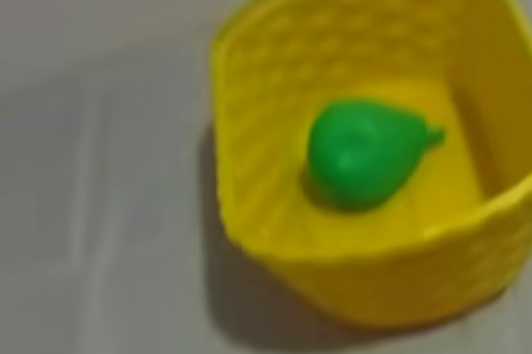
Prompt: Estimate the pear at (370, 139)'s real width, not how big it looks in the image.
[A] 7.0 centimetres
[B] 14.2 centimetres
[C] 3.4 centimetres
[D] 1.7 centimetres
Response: A

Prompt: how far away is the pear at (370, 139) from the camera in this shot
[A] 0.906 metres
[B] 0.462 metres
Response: B

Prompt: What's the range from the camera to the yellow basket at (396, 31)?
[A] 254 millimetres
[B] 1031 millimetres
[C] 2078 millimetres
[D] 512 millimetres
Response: D

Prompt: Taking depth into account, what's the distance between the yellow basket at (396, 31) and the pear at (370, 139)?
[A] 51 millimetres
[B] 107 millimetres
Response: B

